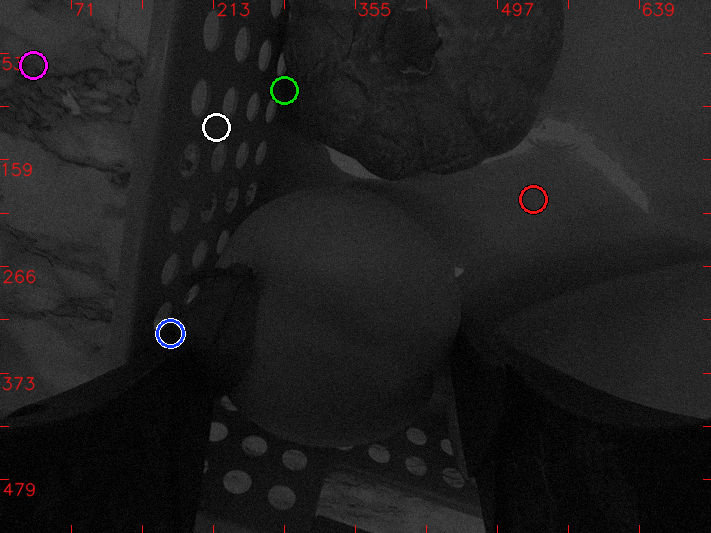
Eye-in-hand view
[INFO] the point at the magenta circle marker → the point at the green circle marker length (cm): 10.9
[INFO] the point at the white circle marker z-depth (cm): 11.3
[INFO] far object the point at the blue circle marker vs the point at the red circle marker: point at the red circle marker
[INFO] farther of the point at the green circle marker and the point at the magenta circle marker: point at the magenta circle marker
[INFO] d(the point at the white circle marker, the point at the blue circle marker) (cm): 6.1
